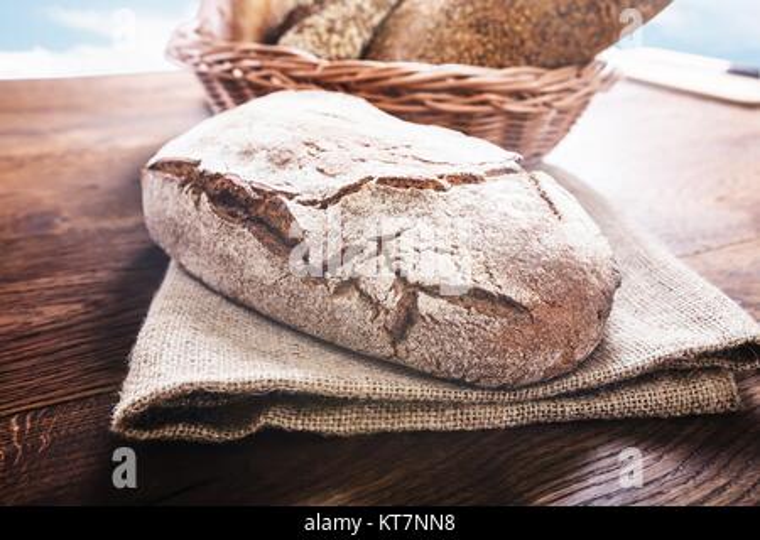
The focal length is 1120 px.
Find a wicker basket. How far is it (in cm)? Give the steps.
Location: (404, 86)
Endpoints: (171, 56), (583, 110)
Size in pixels = √((583 - 171)² + (110 - 56)²) = 416 px
Actual size ≈ 29.6 cm
Distance = focal length × actual size / size in pixels = 1120 × 29.6 / 416 = 79.7 cm
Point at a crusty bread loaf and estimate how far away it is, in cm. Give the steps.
Location: (385, 237)
Endpoints: (152, 162), (608, 311)
Size in pixels = √((608 - 152)² + (311 - 162)²) = 480 px
Actual size ≈ 26.8 cm
Distance = focal length × actual size / size in pixels = 1120 × 26.8 / 480 = 62.5 cm
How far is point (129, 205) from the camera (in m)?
0.833
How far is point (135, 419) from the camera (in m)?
0.579
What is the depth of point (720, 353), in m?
0.618
